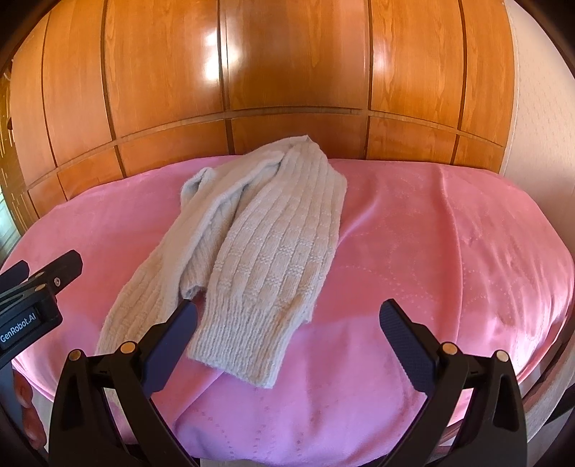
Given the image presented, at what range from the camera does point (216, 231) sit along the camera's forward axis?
266mm

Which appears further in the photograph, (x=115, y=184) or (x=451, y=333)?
(x=115, y=184)

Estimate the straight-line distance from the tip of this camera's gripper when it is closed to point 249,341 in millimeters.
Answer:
80

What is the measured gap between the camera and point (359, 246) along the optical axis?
0.293m

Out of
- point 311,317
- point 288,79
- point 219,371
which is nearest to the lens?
point 219,371

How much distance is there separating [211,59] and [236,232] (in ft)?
1.654

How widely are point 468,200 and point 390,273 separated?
1.085 feet

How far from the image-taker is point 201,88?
45.7 centimetres

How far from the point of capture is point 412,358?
70 mm

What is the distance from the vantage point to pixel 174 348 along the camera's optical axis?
7.8 cm

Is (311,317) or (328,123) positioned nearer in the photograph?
(311,317)

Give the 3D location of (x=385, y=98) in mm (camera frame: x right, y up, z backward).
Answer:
(278, 404, -484)

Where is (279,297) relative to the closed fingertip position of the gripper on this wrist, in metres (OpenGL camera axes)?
(-0.008, -0.017, -0.081)

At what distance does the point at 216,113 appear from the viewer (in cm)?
50.8

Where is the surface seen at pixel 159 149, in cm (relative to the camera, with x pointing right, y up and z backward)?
(-38.1, 27.9, -54.7)

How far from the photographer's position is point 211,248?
0.815ft

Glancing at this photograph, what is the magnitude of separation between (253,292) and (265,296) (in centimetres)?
1.2

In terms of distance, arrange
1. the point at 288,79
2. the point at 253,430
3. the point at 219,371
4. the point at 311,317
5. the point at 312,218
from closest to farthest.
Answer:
the point at 253,430
the point at 219,371
the point at 311,317
the point at 312,218
the point at 288,79

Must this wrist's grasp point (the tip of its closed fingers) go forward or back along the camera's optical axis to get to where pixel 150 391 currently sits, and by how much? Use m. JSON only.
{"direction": "back", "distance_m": 0.076}

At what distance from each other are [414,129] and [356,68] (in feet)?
0.846

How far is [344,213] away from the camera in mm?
352

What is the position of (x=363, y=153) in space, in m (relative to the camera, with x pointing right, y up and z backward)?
(0.230, 0.263, -0.595)

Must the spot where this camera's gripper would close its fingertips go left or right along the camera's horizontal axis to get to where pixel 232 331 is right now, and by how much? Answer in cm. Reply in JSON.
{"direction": "left", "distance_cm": 4.9}

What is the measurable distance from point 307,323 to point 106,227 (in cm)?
42.9

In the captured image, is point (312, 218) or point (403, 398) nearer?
point (403, 398)

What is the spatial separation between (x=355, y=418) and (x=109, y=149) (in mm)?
863

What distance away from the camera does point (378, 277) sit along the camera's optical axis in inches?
9.92
